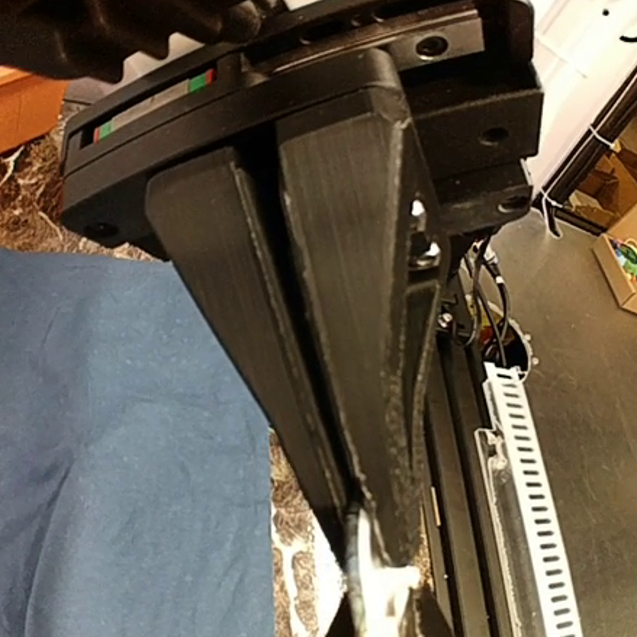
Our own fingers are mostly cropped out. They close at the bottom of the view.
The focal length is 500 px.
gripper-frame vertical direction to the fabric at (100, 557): down
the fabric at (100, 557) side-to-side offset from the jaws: 6.0 inches left
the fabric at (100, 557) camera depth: 8.8 inches
